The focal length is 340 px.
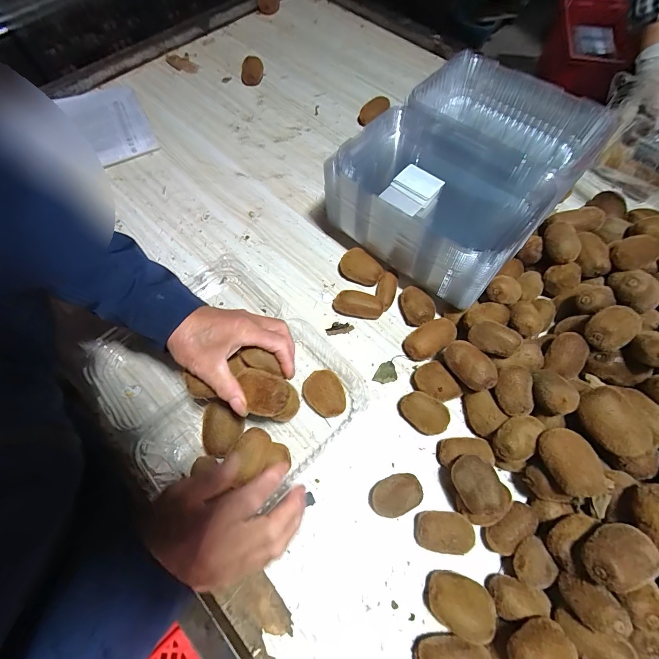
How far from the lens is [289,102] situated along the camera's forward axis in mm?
871

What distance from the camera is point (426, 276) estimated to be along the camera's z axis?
19.84 inches

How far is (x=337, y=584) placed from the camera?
396 millimetres

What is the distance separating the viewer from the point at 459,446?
426mm

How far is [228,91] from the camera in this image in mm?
889

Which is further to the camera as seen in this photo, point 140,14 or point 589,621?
point 140,14

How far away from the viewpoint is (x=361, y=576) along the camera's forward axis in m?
0.399

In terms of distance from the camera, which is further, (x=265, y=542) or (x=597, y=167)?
(x=597, y=167)

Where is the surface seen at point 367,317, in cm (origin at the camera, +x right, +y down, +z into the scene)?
(6.0, -1.9, 53.1)

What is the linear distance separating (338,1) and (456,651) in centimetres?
230.1

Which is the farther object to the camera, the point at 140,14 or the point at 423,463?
the point at 140,14

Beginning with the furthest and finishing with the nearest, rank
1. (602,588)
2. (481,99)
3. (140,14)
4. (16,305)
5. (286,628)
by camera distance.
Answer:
(140,14), (481,99), (286,628), (602,588), (16,305)

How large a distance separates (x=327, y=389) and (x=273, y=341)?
0.128 meters

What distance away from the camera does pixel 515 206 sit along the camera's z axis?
51.0cm

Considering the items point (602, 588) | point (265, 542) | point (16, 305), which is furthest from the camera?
point (602, 588)

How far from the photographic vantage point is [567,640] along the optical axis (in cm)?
32.5

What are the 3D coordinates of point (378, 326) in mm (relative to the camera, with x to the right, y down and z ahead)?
(78, -5, 537)

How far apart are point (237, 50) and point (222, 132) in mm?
464

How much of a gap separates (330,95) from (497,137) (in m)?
0.537

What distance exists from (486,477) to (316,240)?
45.2 centimetres

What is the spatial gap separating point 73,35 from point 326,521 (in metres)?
1.395

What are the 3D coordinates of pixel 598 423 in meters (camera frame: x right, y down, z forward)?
(0.300, 0.105, 0.379)

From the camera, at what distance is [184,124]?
2.668 feet
